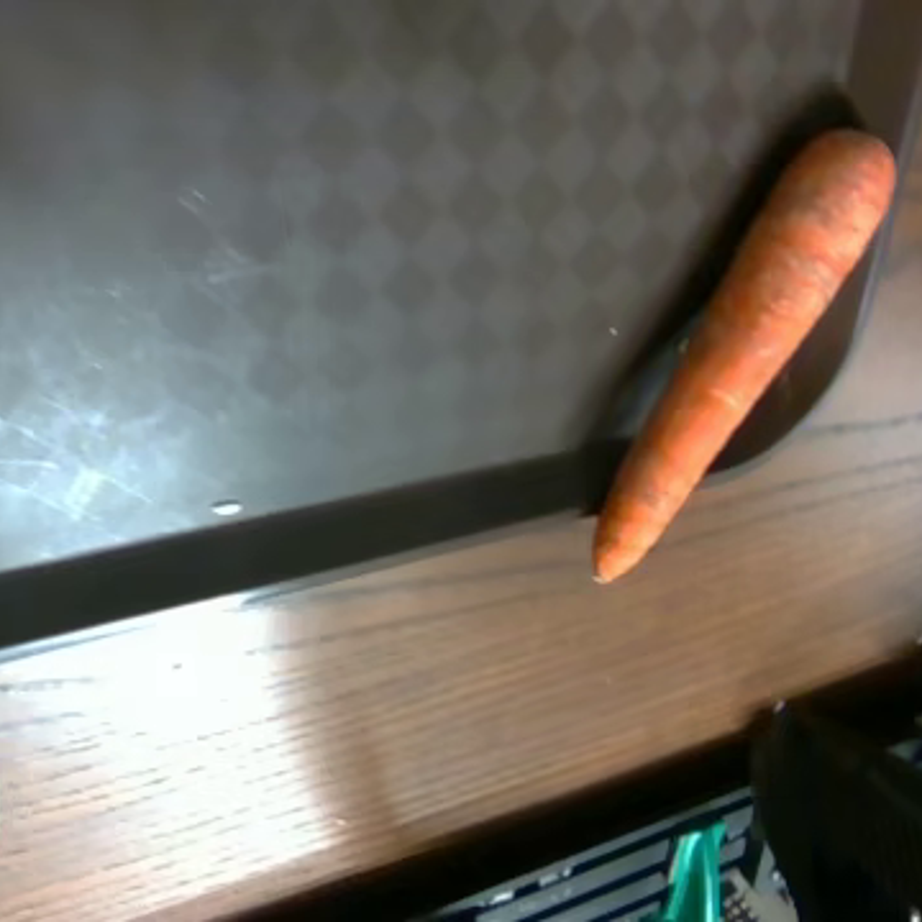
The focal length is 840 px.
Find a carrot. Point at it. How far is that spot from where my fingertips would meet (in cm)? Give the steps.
Where the fingertips would meet: pixel (361, 756), depth ≈ 9.5 cm
Carrot: pixel (813, 229), depth ≈ 20.9 cm
Forward = object depth − fingertip depth = 20.9 − 9.5 = 11.4 cm
Right of the fingertips ≈ 11.3 cm
Down from the fingertips ≈ -9.3 cm
Straight-line distance = √(forward² + right² + down²) = √(11.4² + 11.3² + (-9.3)²) = 18.6 cm
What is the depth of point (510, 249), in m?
0.209
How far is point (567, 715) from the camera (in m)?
0.303
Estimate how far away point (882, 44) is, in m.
0.218
